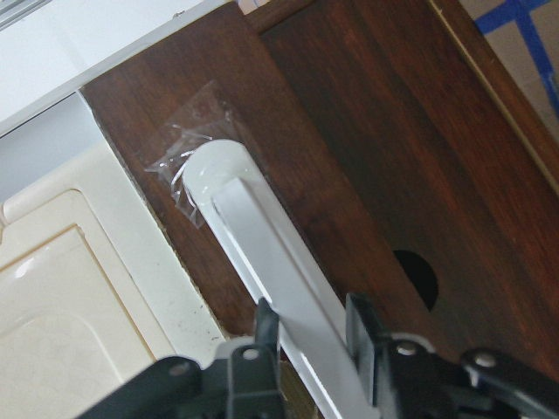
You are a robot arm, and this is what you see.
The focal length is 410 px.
What's the depth to the spot at pixel [202, 83]?
0.193 meters
How far is the spot at pixel [202, 302] from where the picture was taken?
0.222 meters
Tell me by how much the spot at pixel [473, 82] is farther from the camera than the bar at pixel [262, 236].
0.075 meters
quick q: the spot at pixel [424, 207] under 0.4 meters from the cam? (Y/N)
Y
i need the depth for the spot at pixel [369, 195]
0.221 meters
Is the separation between the spot at pixel [98, 204] and the camera under 0.4 meters? (Y/N)
Y
How far from the camera would you say the spot at pixel [143, 332] is?
0.222 meters
